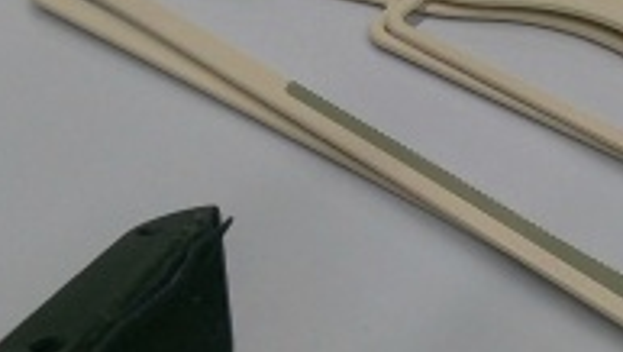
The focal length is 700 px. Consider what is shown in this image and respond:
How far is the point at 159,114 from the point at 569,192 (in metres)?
0.144

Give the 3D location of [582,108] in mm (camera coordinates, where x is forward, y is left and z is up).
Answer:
(240, -97, 25)

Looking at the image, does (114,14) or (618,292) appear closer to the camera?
(618,292)

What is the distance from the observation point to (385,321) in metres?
0.195

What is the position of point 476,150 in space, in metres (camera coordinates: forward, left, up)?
(0.232, -0.056, 0.009)

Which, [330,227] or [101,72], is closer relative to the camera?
[330,227]

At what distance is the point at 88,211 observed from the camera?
0.768 feet

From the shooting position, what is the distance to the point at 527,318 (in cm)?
18.9

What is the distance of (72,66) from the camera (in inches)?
11.14

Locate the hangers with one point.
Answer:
[589, 85]

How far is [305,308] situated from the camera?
0.658 feet

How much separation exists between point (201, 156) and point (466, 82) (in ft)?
0.318

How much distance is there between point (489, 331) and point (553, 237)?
3.9cm

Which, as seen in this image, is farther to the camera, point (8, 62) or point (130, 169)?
point (8, 62)

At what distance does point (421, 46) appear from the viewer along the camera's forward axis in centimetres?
26.6

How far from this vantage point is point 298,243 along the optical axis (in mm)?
216

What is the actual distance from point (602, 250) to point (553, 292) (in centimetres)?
2.2

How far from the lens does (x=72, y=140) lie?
25.7 centimetres
